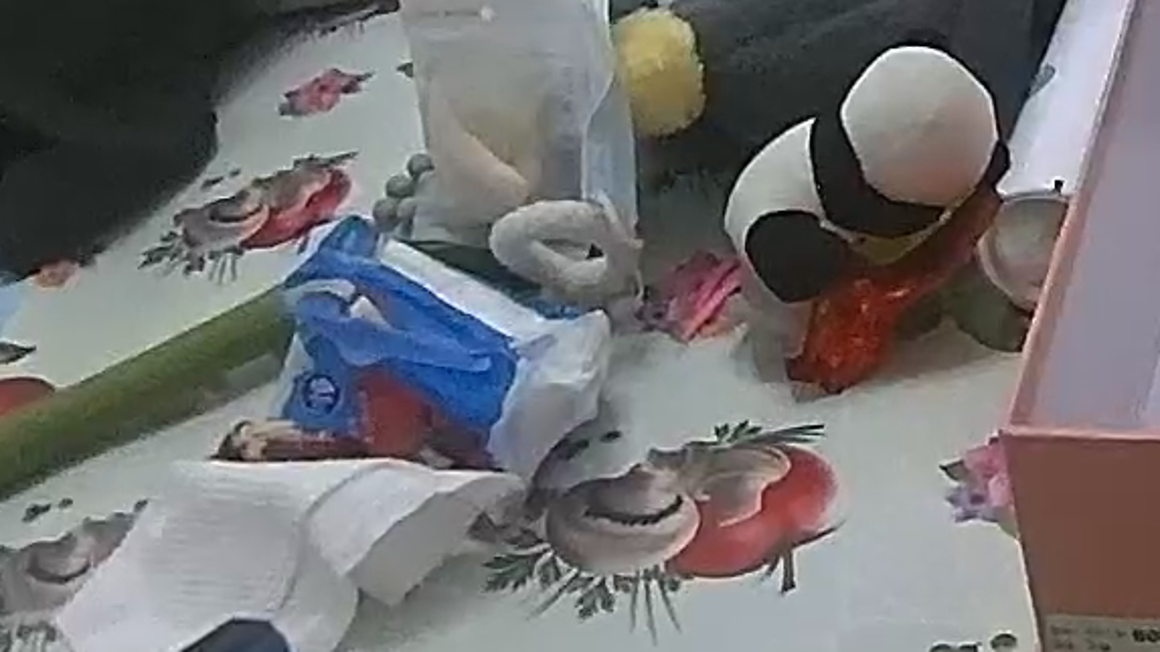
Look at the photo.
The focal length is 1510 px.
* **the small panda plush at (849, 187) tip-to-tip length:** 109 millimetres
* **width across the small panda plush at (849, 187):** 59 millimetres
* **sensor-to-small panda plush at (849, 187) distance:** 548 millimetres
